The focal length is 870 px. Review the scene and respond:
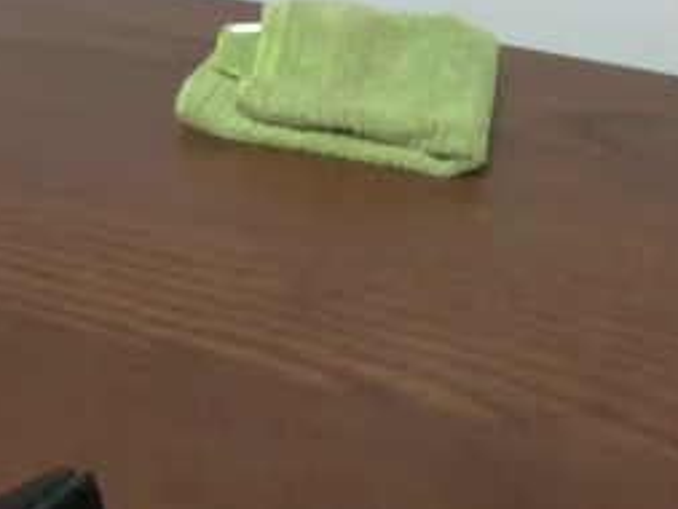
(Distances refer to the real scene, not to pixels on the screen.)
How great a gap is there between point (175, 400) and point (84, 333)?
0.053 meters

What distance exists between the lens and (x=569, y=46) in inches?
23.82

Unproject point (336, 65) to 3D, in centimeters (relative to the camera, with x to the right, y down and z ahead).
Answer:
(0.0, -10.6, 49.2)

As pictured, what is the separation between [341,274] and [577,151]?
178 mm

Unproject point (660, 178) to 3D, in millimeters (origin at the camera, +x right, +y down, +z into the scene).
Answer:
(180, -43, 464)

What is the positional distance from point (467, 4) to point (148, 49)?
0.219 metres

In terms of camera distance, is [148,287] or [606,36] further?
[606,36]

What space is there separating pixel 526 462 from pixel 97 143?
0.291 meters

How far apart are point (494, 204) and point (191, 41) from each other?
0.255 m

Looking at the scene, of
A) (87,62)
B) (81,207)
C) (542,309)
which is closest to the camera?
(542,309)

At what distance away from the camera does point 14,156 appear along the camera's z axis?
470mm

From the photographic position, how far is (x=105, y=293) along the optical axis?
0.384 metres

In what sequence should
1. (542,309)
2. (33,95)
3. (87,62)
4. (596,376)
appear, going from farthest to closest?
1. (87,62)
2. (33,95)
3. (542,309)
4. (596,376)

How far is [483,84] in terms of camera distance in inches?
18.98

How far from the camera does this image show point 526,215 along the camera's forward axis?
0.433 meters

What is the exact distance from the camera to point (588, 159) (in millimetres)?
479

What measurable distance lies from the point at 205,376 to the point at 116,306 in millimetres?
57

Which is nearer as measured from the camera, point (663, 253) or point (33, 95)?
point (663, 253)

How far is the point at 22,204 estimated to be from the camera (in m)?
0.437

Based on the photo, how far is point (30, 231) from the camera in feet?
1.373

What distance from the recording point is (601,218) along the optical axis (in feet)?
1.416

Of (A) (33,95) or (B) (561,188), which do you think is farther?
(A) (33,95)

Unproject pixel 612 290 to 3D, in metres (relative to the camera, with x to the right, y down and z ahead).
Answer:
(0.125, 0.017, 0.385)
